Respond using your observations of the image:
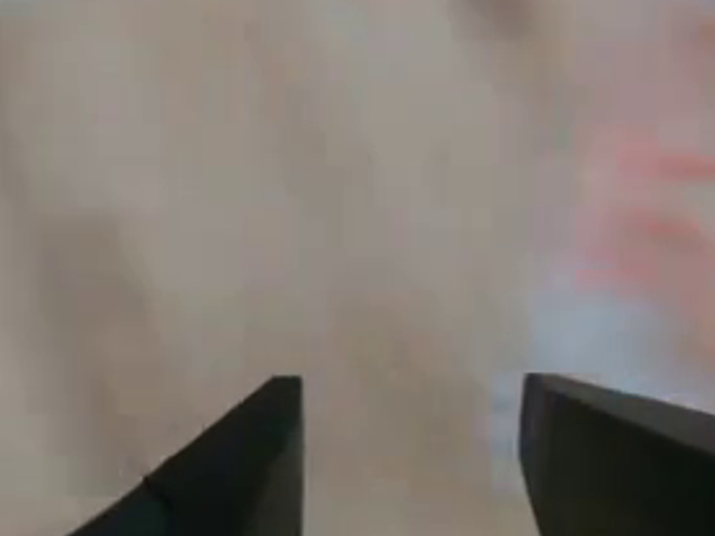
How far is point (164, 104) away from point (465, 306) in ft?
0.28

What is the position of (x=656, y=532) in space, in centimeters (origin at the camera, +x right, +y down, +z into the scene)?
(2.6, 2.3, 7.4)

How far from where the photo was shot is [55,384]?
0.19m

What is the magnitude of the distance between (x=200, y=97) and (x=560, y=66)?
0.09 metres

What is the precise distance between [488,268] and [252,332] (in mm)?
57

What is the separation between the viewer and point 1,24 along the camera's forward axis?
7.96 inches

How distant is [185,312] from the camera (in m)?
0.19

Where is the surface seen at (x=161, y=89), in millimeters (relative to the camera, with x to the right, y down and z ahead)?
(-47, -43, 201)

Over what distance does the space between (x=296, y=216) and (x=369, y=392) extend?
44 mm

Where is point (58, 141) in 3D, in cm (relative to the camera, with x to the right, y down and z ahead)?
(-7.2, -3.0, 19.8)

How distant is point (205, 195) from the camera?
19.7cm

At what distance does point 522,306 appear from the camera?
196 mm

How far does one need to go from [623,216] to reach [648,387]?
40mm

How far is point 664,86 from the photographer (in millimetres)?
204

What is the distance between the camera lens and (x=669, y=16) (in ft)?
0.68

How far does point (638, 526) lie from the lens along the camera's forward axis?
0.08 metres

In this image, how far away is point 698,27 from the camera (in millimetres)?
207

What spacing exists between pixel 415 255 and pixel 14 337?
0.10 metres
